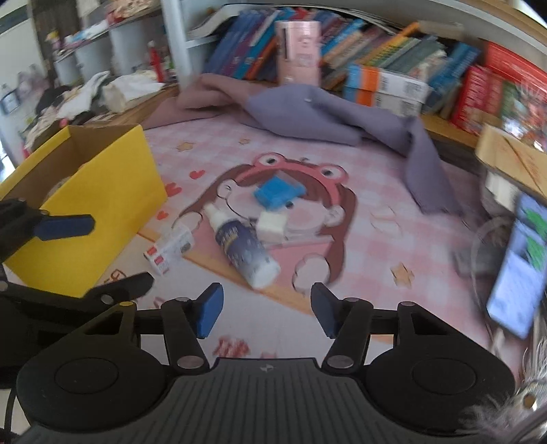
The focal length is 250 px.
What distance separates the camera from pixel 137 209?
11.64 inches

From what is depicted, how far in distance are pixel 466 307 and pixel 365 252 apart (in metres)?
0.137

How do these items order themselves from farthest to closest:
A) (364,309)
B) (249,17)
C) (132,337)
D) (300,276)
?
(249,17) → (300,276) → (364,309) → (132,337)

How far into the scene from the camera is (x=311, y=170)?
0.363 meters

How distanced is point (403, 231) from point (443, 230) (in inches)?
2.52

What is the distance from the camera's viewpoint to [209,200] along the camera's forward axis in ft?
1.098

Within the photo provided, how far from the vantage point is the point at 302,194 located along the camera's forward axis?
0.329 m

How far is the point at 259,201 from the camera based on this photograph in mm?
318

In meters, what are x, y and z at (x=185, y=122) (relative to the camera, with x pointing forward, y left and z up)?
(0.520, 0.179, 0.237)

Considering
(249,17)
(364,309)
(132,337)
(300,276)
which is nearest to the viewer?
(132,337)

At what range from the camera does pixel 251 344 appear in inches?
8.15

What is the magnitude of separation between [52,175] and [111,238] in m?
0.239

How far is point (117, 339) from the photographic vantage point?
2.30 inches

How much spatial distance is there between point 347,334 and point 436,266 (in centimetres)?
23.7

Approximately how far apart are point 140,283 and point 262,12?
23.58 inches

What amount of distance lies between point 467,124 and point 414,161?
0.231 meters

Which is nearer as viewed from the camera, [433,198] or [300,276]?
[300,276]

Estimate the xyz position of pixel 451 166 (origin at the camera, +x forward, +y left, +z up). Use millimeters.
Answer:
(356, -331, 108)

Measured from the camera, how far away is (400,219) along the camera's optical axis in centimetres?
28.9

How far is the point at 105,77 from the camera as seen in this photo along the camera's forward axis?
24.66 inches

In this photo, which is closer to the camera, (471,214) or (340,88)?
(471,214)

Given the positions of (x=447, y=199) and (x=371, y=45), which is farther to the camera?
(x=371, y=45)

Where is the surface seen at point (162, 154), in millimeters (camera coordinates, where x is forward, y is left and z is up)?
(434, 191, 137)
